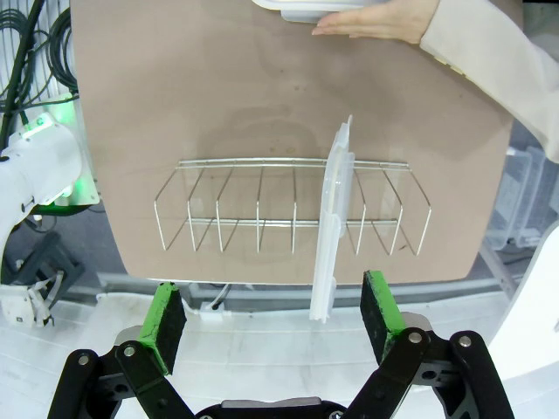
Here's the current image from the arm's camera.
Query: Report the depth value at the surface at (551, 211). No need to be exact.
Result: about 1.29 m
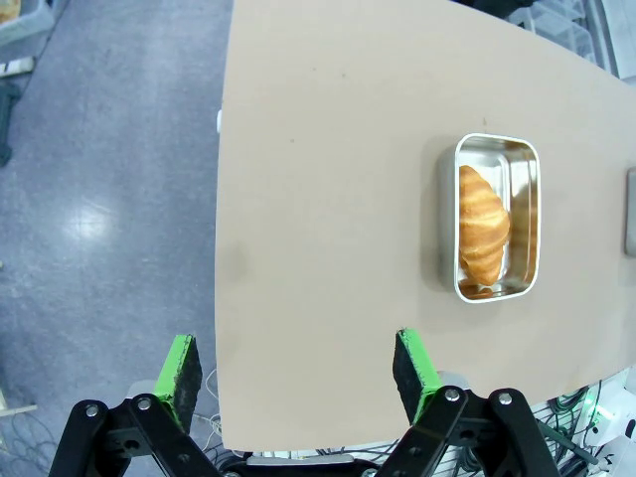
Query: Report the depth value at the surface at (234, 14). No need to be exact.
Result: about 0.34 m
